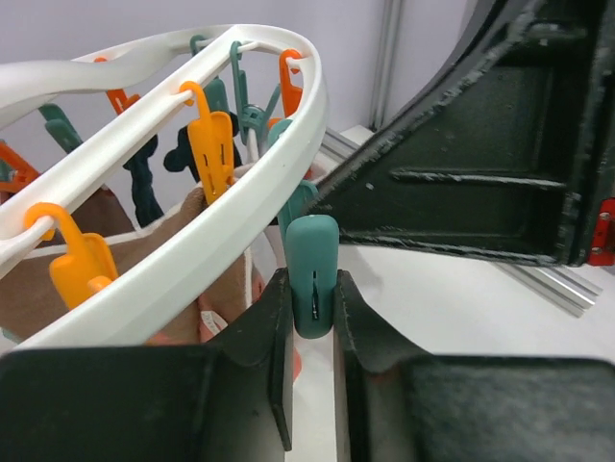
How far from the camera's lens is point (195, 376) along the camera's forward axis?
3.5 centimetres

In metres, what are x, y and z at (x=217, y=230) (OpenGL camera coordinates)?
(-0.026, 0.000, -0.103)

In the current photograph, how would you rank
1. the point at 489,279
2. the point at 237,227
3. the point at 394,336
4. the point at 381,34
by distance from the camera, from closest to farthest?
the point at 394,336 < the point at 237,227 < the point at 489,279 < the point at 381,34

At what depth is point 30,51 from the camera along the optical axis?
438 mm

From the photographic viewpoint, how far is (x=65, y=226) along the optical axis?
12.2 cm

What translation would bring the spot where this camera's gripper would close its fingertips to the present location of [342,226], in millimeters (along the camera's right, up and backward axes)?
(9, 21, 23)

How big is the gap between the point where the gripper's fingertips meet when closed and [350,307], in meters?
0.048

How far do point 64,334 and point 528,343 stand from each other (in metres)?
0.593

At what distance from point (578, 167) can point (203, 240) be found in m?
0.103

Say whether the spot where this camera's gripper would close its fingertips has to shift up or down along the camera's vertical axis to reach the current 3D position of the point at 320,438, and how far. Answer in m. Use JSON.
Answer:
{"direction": "down", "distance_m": 0.226}

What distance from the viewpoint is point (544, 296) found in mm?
583

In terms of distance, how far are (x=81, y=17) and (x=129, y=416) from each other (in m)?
0.567

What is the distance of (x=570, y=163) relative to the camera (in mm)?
101

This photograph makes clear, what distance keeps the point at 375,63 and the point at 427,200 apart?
826mm

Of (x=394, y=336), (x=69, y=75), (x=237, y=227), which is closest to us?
(x=394, y=336)

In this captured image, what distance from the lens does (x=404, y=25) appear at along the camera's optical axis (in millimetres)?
790

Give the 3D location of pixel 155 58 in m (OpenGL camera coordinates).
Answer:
(-0.108, 0.119, -0.256)

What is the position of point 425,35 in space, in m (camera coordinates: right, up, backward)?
(0.229, 0.397, -0.754)

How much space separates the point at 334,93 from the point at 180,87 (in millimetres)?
675

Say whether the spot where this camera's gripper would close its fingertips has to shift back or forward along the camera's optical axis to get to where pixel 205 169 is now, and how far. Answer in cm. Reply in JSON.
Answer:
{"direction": "forward", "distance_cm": 6.9}

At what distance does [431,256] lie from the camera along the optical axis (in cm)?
63.8

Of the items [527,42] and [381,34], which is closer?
[527,42]

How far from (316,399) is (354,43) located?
67.3 cm

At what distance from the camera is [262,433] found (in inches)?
2.51

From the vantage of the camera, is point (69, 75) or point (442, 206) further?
point (69, 75)

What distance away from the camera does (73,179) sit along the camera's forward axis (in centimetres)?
13.3

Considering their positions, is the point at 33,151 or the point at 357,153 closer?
the point at 357,153
